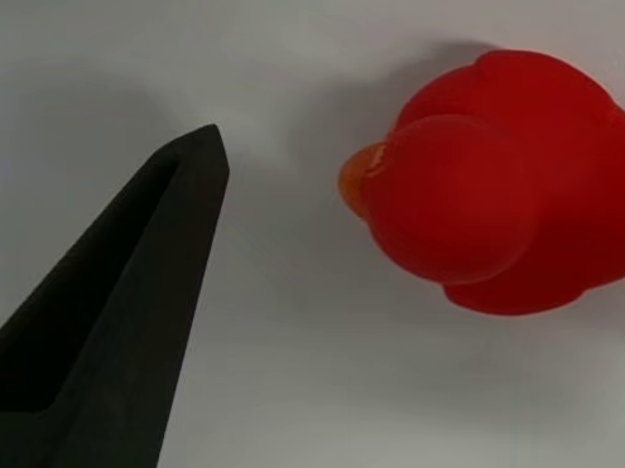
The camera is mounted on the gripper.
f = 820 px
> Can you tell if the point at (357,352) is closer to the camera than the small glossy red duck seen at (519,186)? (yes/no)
no
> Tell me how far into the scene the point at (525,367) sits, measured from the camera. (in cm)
Its depth is about 16.3 centimetres.
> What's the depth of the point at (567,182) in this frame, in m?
Roughly 0.125 metres from the viewpoint.
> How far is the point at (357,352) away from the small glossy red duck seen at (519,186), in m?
Around 0.066 metres, point to point.
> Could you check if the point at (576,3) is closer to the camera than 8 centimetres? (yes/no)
no
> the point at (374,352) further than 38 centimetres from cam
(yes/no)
no
